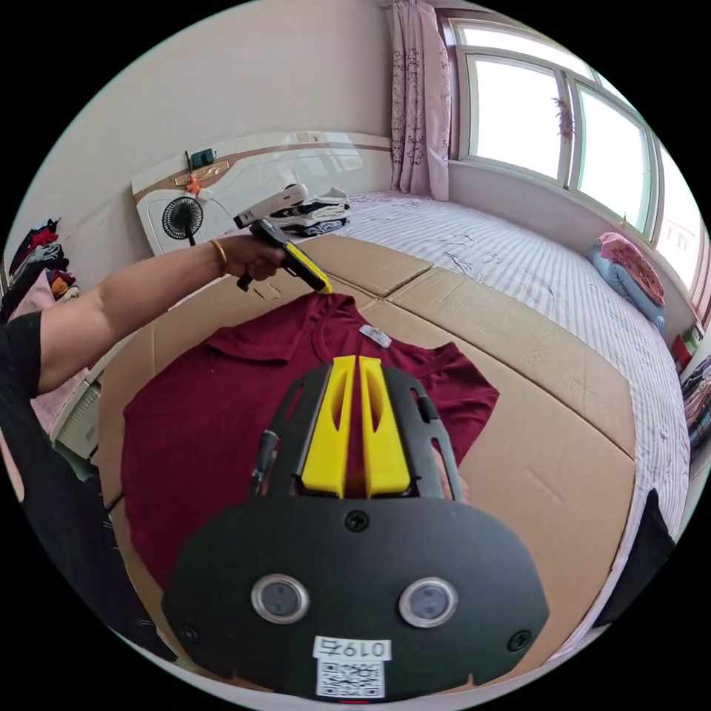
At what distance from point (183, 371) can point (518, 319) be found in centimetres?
101.0

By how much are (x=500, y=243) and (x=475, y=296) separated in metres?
0.96

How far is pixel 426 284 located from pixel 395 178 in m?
2.49

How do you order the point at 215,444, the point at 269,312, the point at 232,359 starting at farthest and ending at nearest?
1. the point at 269,312
2. the point at 232,359
3. the point at 215,444

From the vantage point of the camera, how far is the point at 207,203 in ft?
3.39

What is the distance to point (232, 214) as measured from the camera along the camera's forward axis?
1.22 meters

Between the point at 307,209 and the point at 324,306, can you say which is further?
the point at 307,209

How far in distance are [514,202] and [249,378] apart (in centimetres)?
289.6

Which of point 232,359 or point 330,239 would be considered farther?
point 330,239

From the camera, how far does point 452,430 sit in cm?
31.9

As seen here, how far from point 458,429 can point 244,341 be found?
1.758 feet

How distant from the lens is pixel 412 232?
45.43 inches

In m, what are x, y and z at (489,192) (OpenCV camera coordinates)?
(1.547, -1.893, 1.614)

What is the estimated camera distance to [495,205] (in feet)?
5.46

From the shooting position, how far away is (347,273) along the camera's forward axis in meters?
0.75

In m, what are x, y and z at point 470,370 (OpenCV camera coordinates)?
(0.244, 0.023, 0.398)

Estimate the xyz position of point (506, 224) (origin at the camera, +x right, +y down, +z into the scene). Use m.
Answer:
(1.564, -1.383, 1.524)

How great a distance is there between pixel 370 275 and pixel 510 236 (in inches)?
58.65

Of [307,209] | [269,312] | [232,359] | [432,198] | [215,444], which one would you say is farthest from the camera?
[432,198]

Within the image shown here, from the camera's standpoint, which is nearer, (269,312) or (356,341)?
(356,341)

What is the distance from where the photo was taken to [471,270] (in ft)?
2.70

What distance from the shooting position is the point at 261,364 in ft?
1.51

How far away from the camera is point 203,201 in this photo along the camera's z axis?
3.269ft
